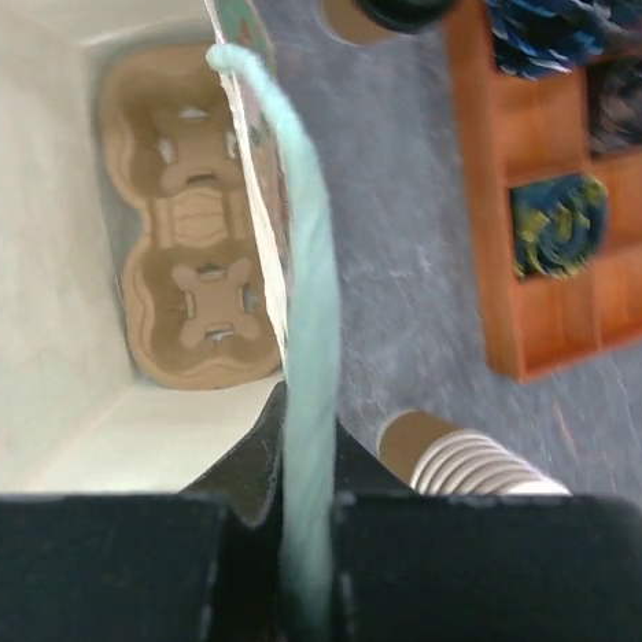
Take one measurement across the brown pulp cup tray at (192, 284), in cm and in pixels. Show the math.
Physical size ≈ 20.0 cm
Opposite edges: (144, 50), (211, 387)
Apparent size = √((211 - 144)² + (387 - 50)²) = 344 px
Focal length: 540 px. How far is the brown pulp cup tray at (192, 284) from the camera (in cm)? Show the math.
Distance = focal length · physical size / apparent size = 540 · 20.0 / 344 = 31.4 cm
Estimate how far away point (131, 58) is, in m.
0.298
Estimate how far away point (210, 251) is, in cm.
34.0
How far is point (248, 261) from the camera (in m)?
0.341
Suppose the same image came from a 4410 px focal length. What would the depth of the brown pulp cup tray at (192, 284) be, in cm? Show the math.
Distance = focal length · physical size / apparent size = 4410 · 20.0 / 344 = 256.4 cm
